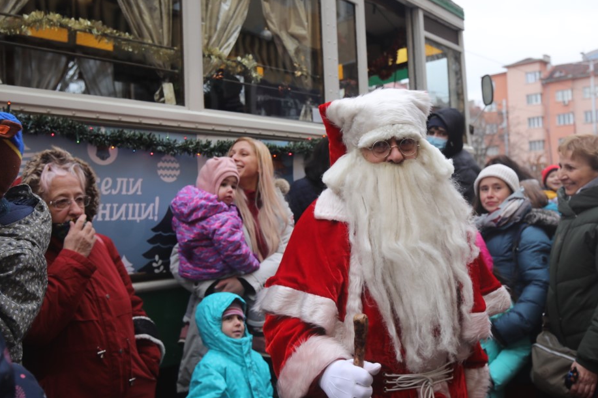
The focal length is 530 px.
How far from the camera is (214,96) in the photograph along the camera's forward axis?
4.59 meters

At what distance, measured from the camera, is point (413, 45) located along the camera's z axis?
6963 millimetres

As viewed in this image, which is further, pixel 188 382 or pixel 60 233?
pixel 188 382

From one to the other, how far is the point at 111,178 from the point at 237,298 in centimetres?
127

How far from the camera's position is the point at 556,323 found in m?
3.14

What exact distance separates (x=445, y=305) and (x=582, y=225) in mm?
1499

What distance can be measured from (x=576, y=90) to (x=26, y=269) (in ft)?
208

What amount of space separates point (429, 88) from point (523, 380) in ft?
15.3

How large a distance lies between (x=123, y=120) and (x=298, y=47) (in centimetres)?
236

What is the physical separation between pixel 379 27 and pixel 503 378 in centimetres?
516

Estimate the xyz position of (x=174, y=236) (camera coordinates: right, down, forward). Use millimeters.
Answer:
(-927, 274, 3999)

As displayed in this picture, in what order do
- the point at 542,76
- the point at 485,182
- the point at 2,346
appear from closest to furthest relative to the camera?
the point at 2,346
the point at 485,182
the point at 542,76

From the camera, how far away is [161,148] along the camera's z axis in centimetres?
392

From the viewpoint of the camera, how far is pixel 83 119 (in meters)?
3.61

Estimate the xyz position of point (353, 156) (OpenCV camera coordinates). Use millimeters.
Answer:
(230, -181, 2217)

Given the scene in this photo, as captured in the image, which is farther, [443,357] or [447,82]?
[447,82]

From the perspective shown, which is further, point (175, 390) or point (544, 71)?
point (544, 71)

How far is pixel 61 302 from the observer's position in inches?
84.1

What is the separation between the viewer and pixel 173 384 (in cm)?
394

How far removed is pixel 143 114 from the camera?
3.91 meters

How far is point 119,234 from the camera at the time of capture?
3.72 metres

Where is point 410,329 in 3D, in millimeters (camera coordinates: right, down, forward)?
(412, 480, 1975)

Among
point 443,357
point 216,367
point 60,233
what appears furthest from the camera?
point 216,367
